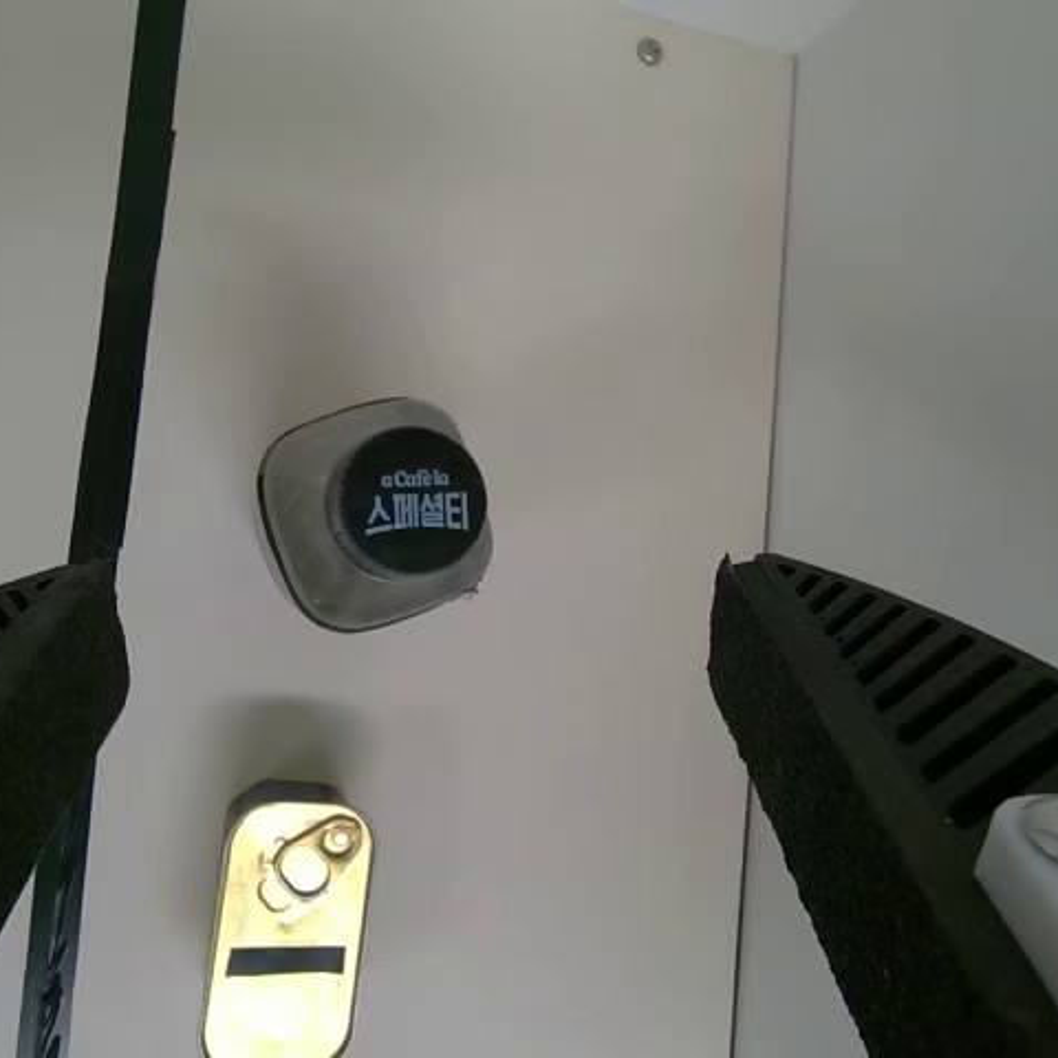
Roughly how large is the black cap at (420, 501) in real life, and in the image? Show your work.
Actual span ~ 3.9 cm
Endpoints: (333, 501), (486, 501)
Apparent span = 486 - 333 = 153 px
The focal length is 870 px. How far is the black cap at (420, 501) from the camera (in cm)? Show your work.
Distance from the camera = focal length * actual span / apparent span = 870 * 3.9 / 153 = 22.2 cm
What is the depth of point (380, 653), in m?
0.378
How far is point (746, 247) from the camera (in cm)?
44.3
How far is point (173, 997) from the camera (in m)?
0.346
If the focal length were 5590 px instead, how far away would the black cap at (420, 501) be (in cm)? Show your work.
Distance from the camera = focal length * actual span / apparent span = 5590 * 3.9 / 153 = 142.5 cm
